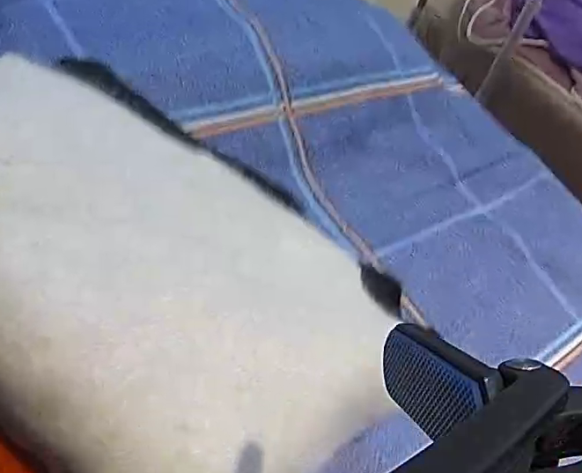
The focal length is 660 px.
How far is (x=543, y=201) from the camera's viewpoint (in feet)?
1.82

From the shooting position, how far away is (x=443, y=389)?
0.11m

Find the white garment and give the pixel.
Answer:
(115, 278)

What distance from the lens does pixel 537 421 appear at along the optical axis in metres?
0.08

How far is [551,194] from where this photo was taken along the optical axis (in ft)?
1.85
